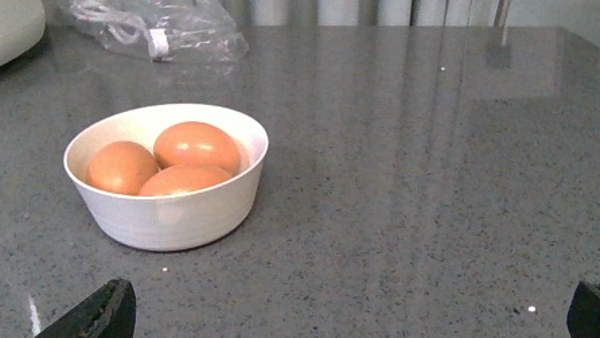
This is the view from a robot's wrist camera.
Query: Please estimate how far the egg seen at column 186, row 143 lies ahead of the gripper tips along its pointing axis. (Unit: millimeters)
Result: 232 mm.
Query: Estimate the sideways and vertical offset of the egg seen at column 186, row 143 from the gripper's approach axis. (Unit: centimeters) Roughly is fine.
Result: 8 cm to the left / 8 cm down.
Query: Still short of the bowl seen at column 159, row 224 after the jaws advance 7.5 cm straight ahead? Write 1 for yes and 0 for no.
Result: 1
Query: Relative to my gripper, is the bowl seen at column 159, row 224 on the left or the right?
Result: Left.
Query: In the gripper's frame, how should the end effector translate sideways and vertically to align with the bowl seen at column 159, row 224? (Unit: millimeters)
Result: 84 mm to the left / 96 mm down.
